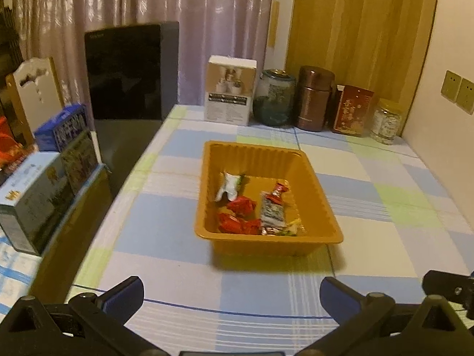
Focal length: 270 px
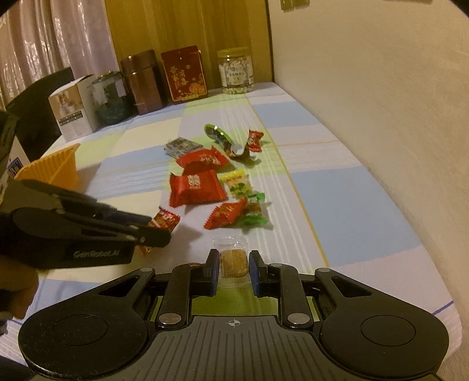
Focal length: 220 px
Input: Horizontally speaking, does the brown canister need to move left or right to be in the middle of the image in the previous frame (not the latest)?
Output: Left
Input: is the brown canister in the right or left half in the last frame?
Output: Left
